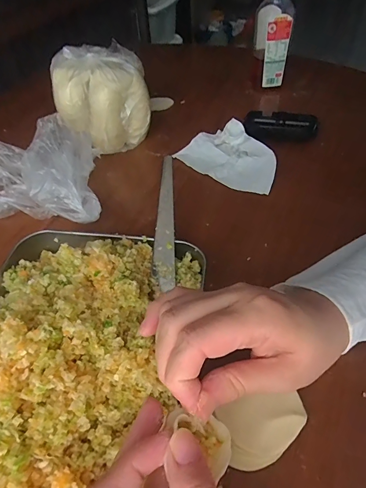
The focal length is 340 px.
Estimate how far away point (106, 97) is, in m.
0.472
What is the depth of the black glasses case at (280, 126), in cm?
53.9
